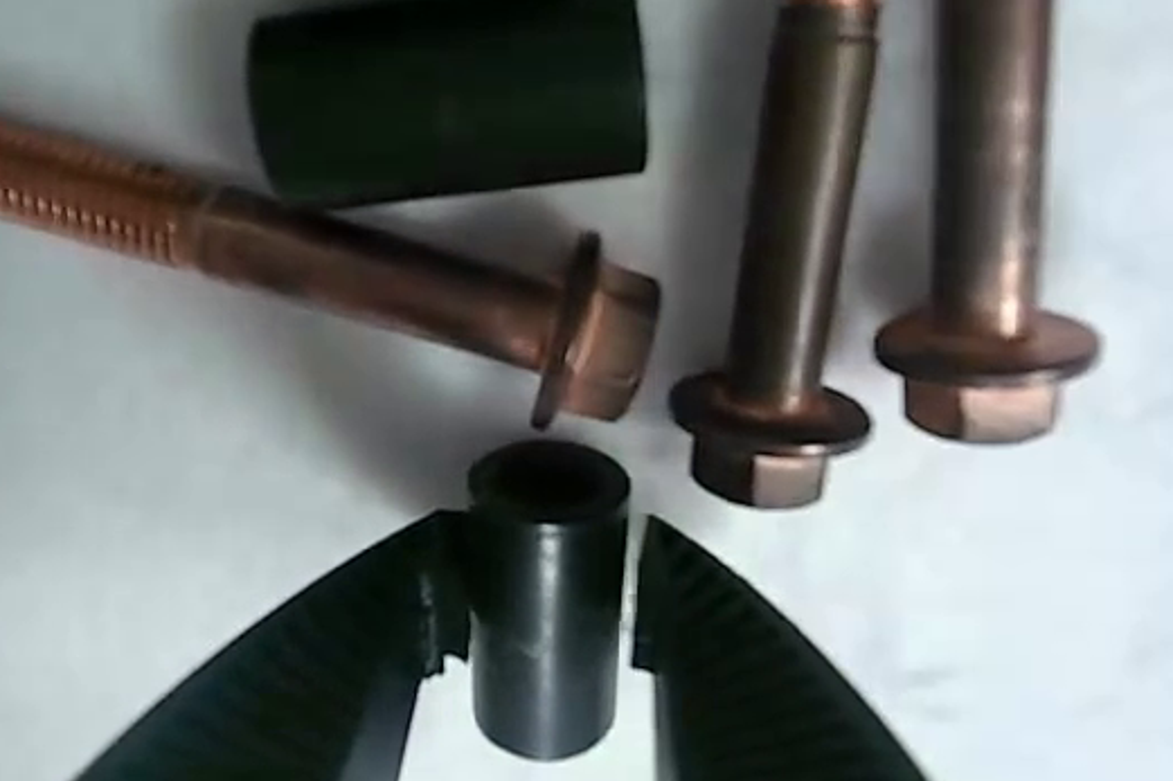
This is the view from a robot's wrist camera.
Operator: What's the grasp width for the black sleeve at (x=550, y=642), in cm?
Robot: 1.7 cm
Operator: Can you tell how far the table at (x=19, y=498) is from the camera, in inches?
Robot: 4.9 in
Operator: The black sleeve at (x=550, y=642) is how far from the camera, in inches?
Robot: 4.4 in
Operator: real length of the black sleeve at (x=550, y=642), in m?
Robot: 0.037 m
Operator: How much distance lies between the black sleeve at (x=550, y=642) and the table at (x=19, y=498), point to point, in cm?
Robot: 6.8 cm
